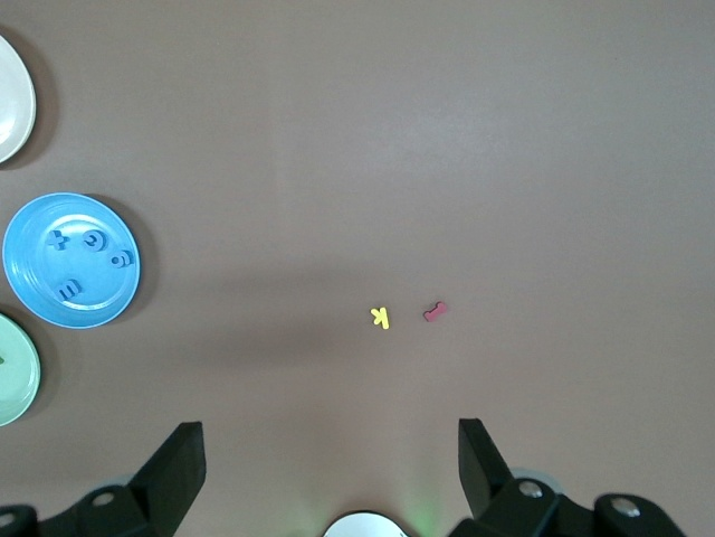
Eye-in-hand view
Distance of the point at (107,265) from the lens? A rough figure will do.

64cm

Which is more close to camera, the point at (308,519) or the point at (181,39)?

The point at (181,39)

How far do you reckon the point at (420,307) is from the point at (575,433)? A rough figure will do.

32cm

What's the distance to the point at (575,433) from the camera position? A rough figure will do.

68cm

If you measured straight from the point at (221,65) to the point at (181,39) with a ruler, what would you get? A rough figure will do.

6cm

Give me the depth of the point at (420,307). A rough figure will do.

65cm

